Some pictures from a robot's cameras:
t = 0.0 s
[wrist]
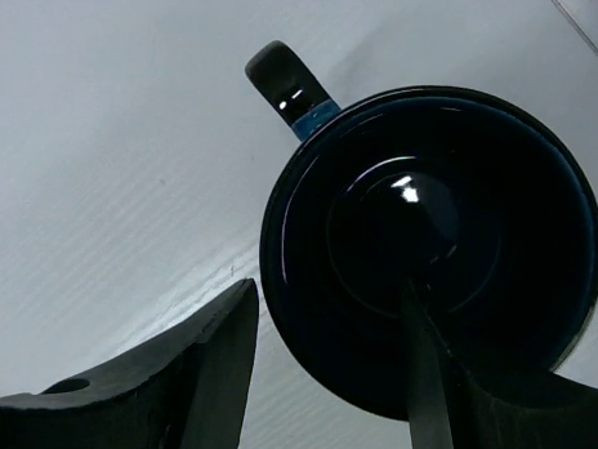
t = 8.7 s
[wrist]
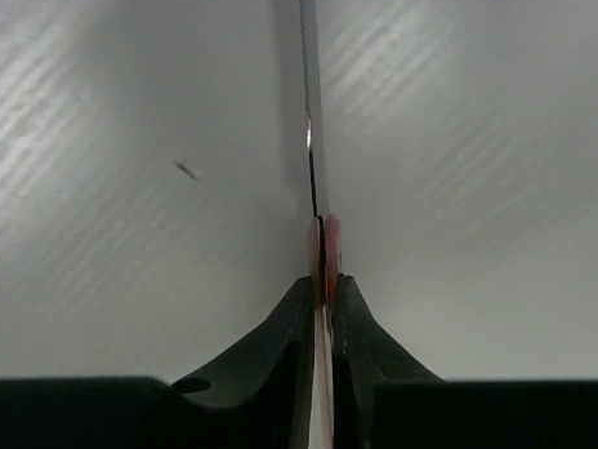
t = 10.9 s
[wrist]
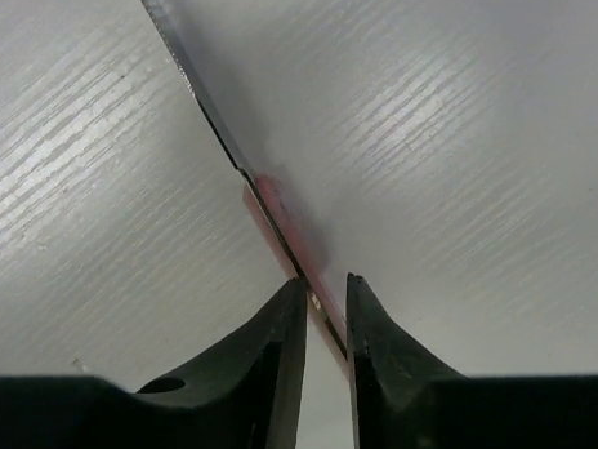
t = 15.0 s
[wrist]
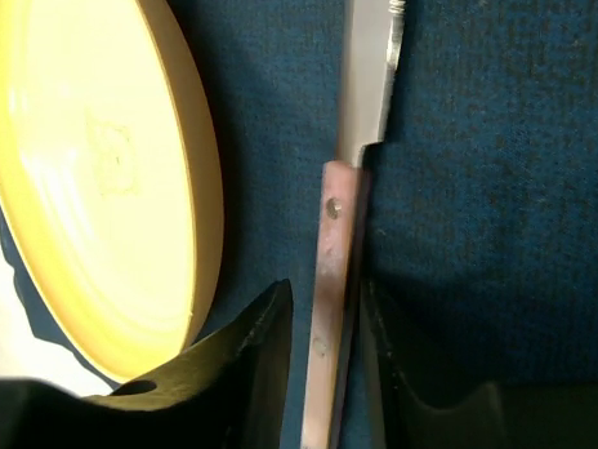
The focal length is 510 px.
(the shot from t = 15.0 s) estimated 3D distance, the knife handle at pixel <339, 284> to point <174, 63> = 8 cm
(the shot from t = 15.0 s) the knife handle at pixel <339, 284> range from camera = 14 cm
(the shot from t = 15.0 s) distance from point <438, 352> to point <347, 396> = 8 cm
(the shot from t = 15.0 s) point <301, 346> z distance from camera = 17 cm
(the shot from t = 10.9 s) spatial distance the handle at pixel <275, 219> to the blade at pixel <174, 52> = 6 cm
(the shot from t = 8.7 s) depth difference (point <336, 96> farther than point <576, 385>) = 10 cm
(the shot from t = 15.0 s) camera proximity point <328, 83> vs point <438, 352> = Point <438, 352>
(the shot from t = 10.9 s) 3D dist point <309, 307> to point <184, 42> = 9 cm
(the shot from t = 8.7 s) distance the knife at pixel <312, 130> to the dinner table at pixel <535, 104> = 6 cm
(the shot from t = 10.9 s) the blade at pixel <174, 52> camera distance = 14 cm
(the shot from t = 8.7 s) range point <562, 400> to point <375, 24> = 11 cm
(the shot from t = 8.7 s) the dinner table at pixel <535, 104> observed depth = 14 cm
